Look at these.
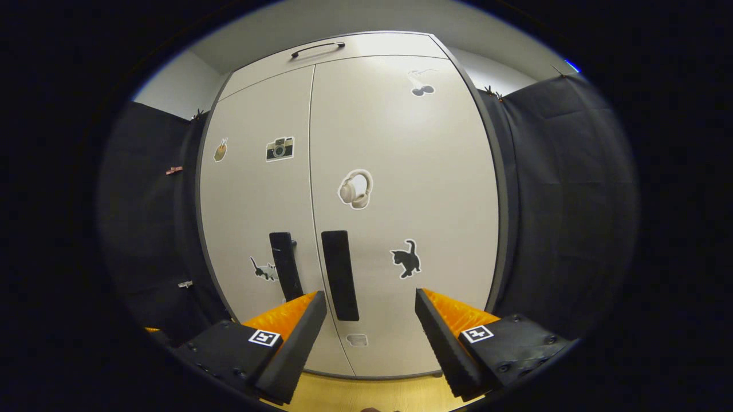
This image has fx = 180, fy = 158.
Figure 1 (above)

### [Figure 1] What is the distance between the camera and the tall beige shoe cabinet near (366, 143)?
19.2 cm.

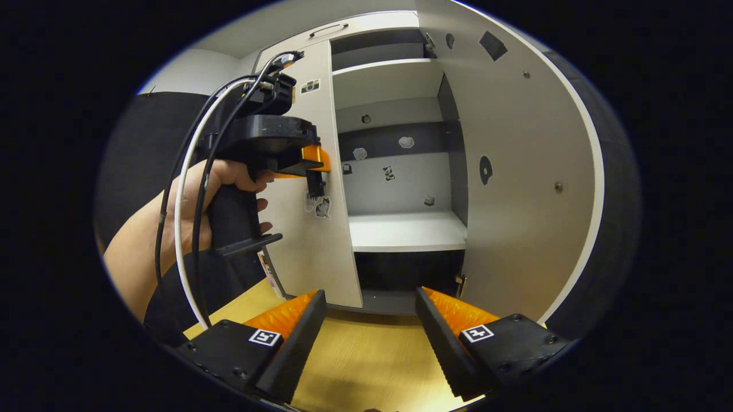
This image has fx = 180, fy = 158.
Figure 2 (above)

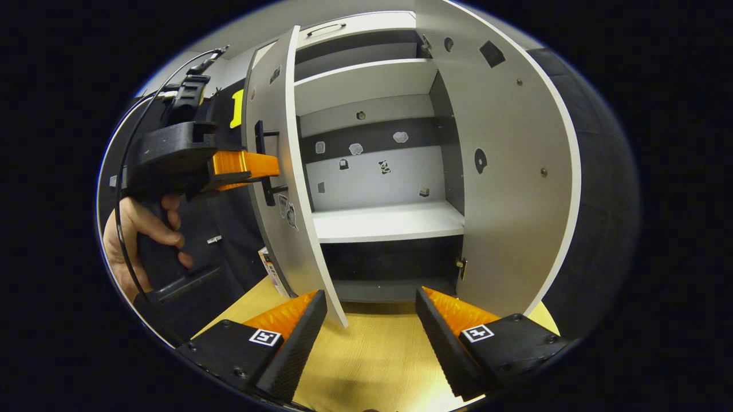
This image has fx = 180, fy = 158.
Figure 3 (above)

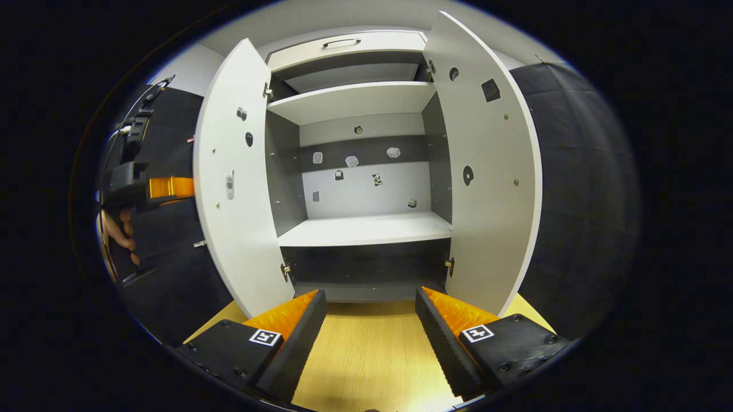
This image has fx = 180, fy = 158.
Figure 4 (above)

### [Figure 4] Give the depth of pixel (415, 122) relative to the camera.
45.3 cm.

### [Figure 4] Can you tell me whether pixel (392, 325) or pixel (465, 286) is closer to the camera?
Pixel (465, 286).

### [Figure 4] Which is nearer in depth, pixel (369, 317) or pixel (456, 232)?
Pixel (456, 232).

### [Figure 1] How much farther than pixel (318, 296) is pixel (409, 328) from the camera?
9.6 cm.

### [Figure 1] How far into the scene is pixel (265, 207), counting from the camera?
20.6 cm.

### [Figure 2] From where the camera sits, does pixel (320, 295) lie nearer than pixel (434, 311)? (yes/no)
No.

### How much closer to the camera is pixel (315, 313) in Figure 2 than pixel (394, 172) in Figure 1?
8.9 cm.

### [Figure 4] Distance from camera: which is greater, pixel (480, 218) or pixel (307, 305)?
Pixel (480, 218).

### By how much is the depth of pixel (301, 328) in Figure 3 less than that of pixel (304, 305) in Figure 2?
3.1 cm.

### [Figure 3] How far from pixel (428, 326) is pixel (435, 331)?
1.5 cm.

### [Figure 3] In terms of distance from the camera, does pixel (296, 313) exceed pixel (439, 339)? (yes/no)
Yes.

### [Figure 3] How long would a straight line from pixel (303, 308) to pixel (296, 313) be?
1.0 cm.

